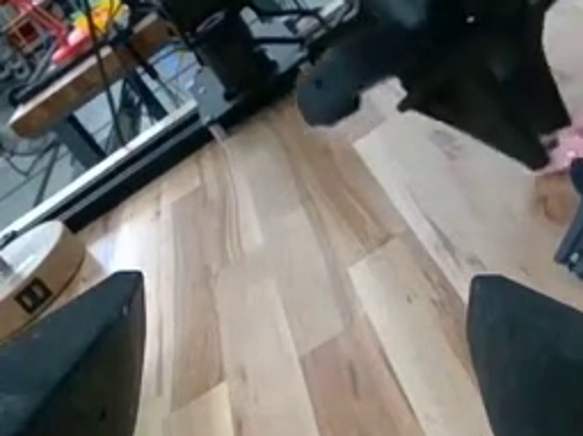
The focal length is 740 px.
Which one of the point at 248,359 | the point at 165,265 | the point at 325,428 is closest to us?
the point at 325,428

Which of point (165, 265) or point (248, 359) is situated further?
point (165, 265)

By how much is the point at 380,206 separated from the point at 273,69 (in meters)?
0.332

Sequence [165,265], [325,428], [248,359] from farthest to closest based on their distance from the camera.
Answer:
[165,265] → [248,359] → [325,428]

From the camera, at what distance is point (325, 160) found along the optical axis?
568mm

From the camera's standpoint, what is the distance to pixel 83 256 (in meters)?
0.711

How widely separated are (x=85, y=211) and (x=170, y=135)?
12.7 cm

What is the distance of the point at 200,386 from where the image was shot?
430mm

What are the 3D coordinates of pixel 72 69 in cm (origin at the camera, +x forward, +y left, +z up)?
(182.6, 55.6, 37.6)

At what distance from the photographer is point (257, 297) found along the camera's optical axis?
472 millimetres

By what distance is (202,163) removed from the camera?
73.3 cm

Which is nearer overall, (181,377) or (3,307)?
(181,377)

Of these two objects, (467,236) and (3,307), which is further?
(3,307)

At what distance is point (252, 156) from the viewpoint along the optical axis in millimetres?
666

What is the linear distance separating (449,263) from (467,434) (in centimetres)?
11.0

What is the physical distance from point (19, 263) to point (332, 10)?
1.356 ft

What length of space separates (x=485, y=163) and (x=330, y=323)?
5.30 inches

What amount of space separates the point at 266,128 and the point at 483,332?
0.605 meters

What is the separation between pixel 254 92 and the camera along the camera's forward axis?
2.445ft

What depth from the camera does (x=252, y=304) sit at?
46.8cm

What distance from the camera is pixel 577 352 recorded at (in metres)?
0.083

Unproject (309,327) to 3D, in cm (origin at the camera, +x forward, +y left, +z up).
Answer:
(41.6, -0.9, -6.1)

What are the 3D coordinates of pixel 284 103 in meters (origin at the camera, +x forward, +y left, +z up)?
(0.729, 0.008, 0.113)
